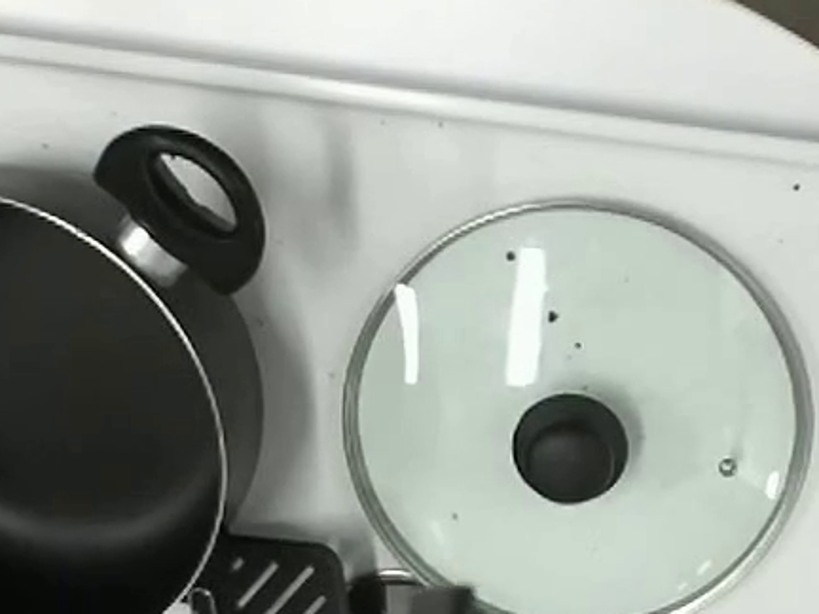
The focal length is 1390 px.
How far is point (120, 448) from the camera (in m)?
0.783
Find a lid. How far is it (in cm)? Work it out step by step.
Position in the image: (573, 410)
Edges: (388, 297), (766, 539)
Size in the image = √((766 − 388)² + (539 − 297)²) = 449 px
Actual size ≈ 24.1 cm
Depth = focal length × actual size / size in the image = 1390 × 24.1 / 449 = 74.6 cm
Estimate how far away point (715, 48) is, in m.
0.667
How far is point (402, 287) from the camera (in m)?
0.728
